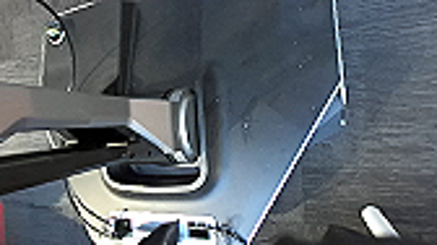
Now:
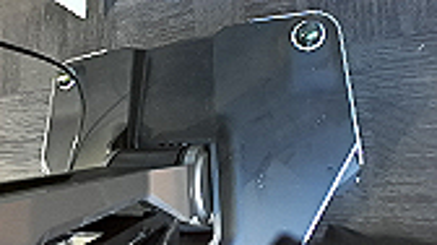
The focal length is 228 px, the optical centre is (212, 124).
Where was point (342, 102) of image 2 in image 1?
[328, 42]
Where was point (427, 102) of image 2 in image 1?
[423, 53]
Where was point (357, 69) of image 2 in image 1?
[354, 20]
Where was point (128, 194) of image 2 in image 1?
[108, 112]
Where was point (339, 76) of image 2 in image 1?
[326, 15]
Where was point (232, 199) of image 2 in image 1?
[219, 141]
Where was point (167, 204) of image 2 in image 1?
[150, 133]
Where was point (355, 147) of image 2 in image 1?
[337, 86]
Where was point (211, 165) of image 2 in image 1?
[198, 107]
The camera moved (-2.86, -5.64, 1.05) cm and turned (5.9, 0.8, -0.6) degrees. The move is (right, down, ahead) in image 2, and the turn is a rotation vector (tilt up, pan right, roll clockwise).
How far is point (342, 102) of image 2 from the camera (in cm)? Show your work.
In image 1: (328, 42)
Lens distortion: small
With the camera's turn undone = (328, 42) rotated by (-5.9, -0.8, 0.6) degrees = (321, 69)
Parallax in y = 69 − 102 = -33 px
Pixels from centre = 69 − 124 = -55 px
Depth = (focal length × move down − pixels from centre × move ahead) ÷ parallax = (228 × (-5.64) − (-55) × 1.05) ÷ (-33) = (-1285.92 − (-57.75)) ÷ (-33) = -1228.17 ÷ (-33) = 37.2 cm
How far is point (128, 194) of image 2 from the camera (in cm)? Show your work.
In image 1: (108, 112)
Lens distortion: small
With the camera's turn undone = (108, 112) rotated by (-5.9, -0.8, 0.6) degrees = (104, 134)
Parallax in y = 134 − 194 = -60 px
Pixels from centre = 134 − 124 = 10 px
Depth = (focal length × move down − pixels from centre × move ahead) ÷ parallax = (228 × (-5.64) − 10 × 1.05) ÷ (-60) = (-1285.92 − 10.5) ÷ (-60) = -1296.42 ÷ (-60) = 21.6 cm
